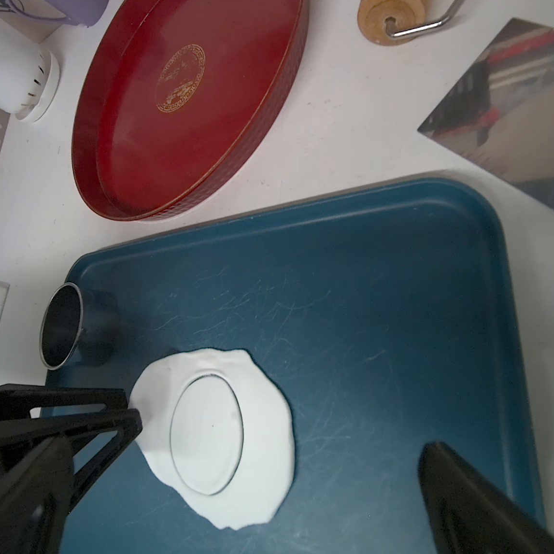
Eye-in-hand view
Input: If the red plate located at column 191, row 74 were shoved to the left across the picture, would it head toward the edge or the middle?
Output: The edge
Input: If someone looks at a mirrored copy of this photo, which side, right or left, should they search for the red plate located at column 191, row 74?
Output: Right
